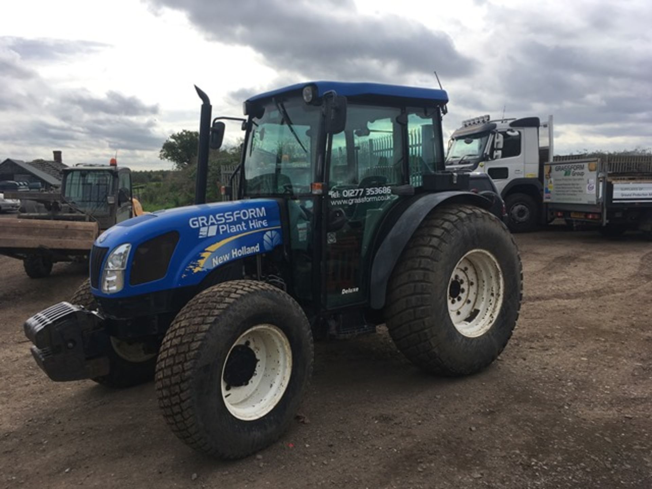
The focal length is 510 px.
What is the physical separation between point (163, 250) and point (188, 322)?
1.93ft

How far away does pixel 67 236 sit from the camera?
25.5ft

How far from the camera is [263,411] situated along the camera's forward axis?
123 inches

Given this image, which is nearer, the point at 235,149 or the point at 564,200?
the point at 564,200

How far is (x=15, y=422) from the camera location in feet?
12.1

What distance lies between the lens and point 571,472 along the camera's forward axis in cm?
285

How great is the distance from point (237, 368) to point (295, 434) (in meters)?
0.63

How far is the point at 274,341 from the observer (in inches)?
126

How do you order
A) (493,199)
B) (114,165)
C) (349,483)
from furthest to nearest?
(114,165) > (493,199) > (349,483)

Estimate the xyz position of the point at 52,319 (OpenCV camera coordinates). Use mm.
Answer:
(-1687, 459, 3152)

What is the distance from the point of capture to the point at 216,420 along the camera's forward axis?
284cm

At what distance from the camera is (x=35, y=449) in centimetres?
328

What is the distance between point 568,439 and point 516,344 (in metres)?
1.78

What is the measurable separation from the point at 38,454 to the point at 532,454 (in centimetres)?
304

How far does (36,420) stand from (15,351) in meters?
2.02

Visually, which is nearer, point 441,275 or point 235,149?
point 441,275

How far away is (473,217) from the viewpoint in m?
4.11

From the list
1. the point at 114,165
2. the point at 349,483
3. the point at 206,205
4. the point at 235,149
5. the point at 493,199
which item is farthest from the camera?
the point at 235,149

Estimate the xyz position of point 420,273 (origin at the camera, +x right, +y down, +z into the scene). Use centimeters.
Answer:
(70, 21, 376)

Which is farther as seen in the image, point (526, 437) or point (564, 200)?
point (564, 200)

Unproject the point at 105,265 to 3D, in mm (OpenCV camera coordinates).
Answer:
(-1382, 133, 3203)

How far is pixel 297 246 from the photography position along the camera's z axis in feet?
12.4

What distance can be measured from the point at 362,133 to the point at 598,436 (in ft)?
8.47
